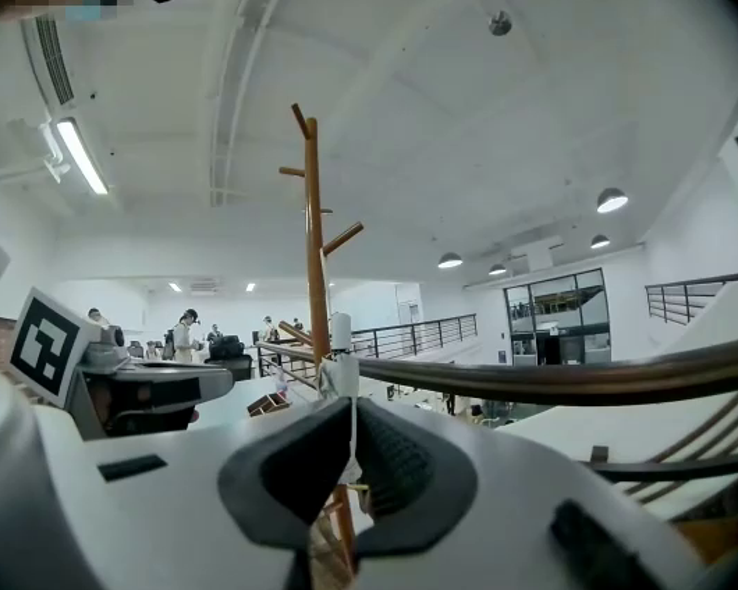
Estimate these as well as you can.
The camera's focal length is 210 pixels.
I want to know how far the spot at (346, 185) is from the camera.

Depth: 3485 mm.

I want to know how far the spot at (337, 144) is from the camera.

Depth: 2585 mm.

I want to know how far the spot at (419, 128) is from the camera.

Depth: 2455 mm.

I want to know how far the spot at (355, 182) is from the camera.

Depth: 3441 mm.

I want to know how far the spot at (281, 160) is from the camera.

Depth: 2675 mm.

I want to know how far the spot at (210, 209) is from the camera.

Depth: 3072 mm.

